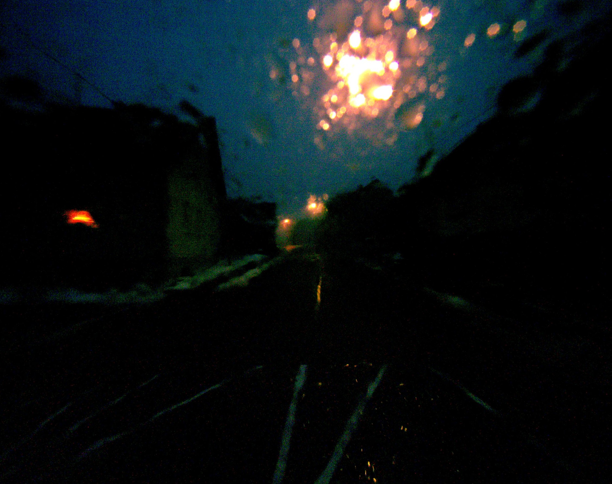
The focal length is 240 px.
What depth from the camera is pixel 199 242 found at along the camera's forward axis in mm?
13334

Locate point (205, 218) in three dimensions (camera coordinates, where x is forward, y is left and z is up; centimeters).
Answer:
(1459, 608, 137)

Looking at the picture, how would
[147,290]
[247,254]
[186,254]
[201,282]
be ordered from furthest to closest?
[247,254]
[186,254]
[201,282]
[147,290]

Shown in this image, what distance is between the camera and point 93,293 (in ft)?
26.1

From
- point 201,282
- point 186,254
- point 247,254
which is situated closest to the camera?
point 201,282

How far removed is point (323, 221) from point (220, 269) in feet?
127

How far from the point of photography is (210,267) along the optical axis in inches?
587

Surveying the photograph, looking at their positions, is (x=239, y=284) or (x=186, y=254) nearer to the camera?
(x=239, y=284)

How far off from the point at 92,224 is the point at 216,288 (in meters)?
4.72

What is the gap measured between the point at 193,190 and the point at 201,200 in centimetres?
160

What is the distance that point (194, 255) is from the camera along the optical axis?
1232 cm

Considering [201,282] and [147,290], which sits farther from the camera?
[201,282]

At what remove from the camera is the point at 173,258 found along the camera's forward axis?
9.51 meters

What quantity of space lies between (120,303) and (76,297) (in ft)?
4.39

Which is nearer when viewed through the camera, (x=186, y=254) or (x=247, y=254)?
(x=186, y=254)

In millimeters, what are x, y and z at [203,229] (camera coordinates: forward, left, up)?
(14168, 6011, 752)

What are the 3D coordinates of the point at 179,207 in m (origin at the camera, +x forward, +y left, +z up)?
(10.21, 5.36, 1.46)

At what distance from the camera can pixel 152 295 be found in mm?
7792

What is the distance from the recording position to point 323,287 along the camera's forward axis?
8.62 meters

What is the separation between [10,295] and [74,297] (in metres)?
1.61

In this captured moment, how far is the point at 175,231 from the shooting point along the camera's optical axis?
9751 mm

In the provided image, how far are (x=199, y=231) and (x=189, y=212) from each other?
2.28 metres

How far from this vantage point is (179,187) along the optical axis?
397 inches
